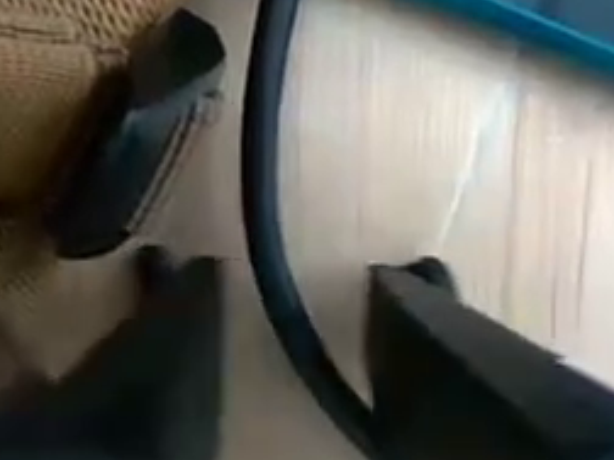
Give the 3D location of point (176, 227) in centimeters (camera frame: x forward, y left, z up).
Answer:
(10.8, 1.8, 0.0)

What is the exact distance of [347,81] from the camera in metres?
0.11

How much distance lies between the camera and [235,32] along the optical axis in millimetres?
108

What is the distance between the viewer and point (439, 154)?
112 mm

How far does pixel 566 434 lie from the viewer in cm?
6.4

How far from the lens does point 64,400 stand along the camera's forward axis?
64 millimetres

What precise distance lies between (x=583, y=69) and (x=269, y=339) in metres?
0.06

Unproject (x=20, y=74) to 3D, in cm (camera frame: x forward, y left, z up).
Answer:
(7.8, 3.0, 1.6)

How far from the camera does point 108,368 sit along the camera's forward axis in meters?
0.07

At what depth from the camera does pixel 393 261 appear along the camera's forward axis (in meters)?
0.11

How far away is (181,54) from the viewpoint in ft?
0.30

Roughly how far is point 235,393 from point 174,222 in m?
0.03

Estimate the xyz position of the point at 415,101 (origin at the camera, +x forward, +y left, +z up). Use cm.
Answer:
(11.1, -1.5, 1.8)

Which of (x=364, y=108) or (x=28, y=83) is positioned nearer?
(x=28, y=83)

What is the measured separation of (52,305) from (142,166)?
28 millimetres

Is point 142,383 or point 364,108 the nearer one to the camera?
point 142,383

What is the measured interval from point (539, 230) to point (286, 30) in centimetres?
4.5

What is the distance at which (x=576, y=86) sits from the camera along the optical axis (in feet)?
0.37

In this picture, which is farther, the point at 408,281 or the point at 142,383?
the point at 408,281

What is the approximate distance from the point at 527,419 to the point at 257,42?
2.29 inches

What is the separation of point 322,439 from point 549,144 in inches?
2.02
